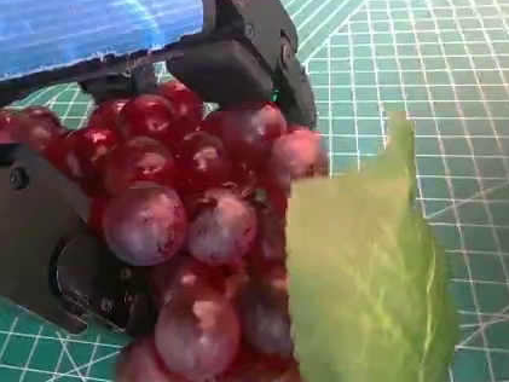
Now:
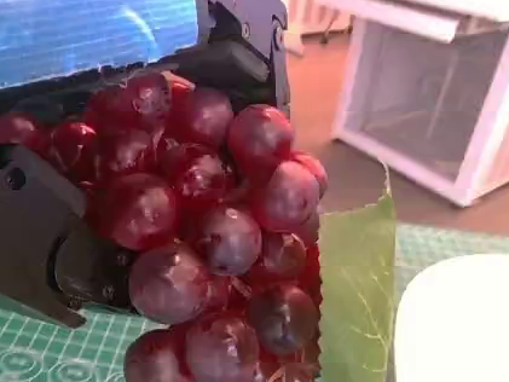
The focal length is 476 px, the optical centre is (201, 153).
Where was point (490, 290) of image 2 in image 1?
out of view
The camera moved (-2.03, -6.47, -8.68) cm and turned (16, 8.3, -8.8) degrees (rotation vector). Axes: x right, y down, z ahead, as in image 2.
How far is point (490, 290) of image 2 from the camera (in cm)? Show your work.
Match in image 1: out of view, so can't triangulate
Depth: about 26.1 cm
